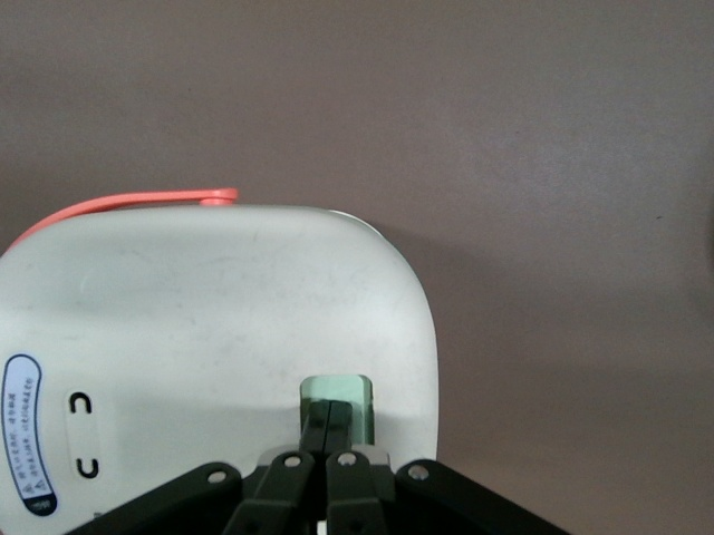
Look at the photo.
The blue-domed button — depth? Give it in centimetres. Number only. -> No blue-domed button visible
